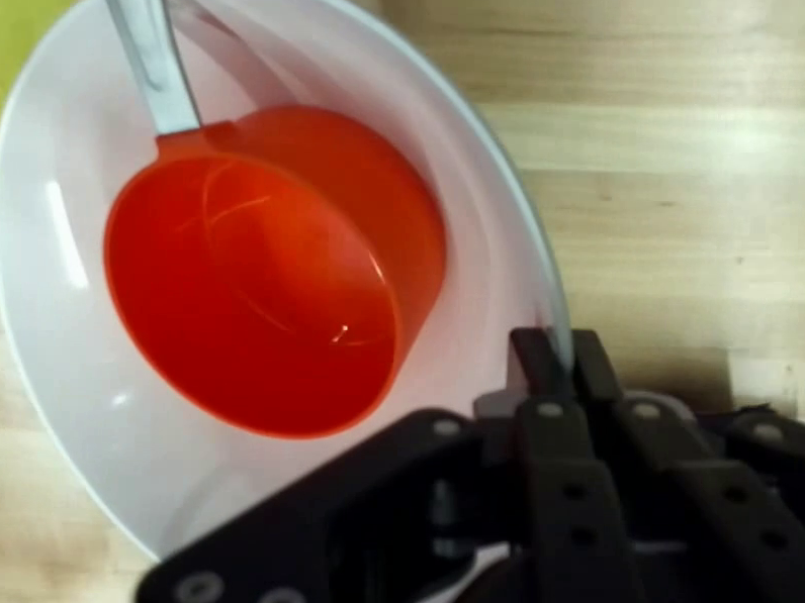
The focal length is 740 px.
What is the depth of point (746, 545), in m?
0.088
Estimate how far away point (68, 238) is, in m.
0.218
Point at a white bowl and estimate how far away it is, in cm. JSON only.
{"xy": [176, 471], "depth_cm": 24.1}
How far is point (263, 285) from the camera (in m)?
0.227
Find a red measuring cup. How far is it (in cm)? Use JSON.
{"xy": [275, 226], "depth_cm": 21.8}
